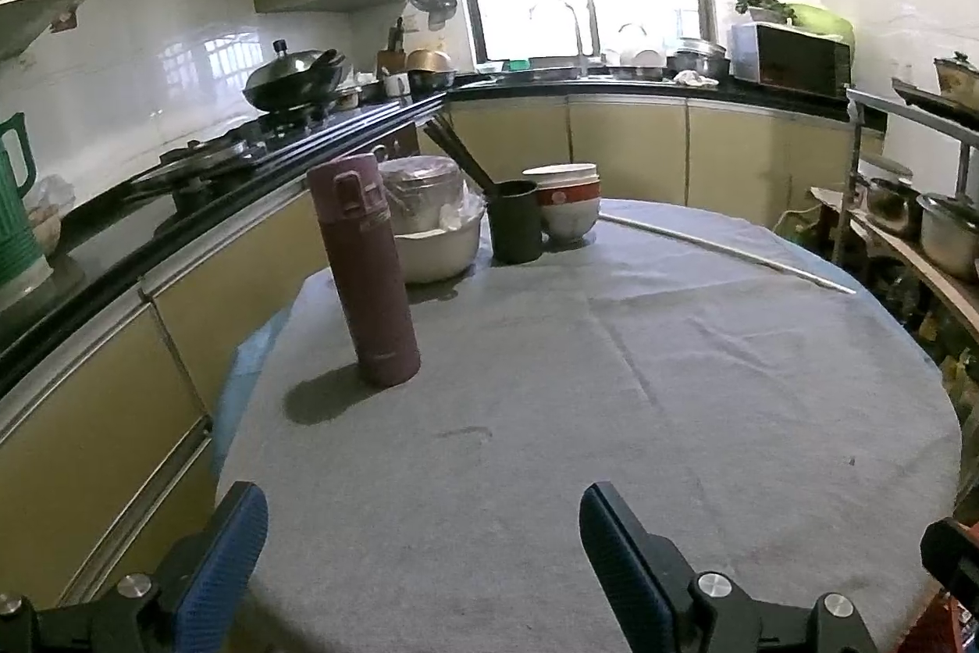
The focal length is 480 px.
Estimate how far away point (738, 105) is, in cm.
120.8
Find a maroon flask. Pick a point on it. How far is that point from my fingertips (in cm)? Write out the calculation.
Where the fingertips would meet: pixel (419, 486), depth ≈ 13.1 cm
Maroon flask: pixel (353, 214), depth ≈ 38.2 cm
Ahead = object depth − fingertip depth = 38.2 − 13.1 = 25.1 cm
Right of the fingertips ≈ -5.5 cm
Down from the fingertips ≈ -15.6 cm
Distance = √(ahead² + right² + down²) = √(25.1² + (-5.5)² + (-15.6)²) = 30.1 cm
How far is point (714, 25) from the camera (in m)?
1.45
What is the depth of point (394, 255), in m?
0.43
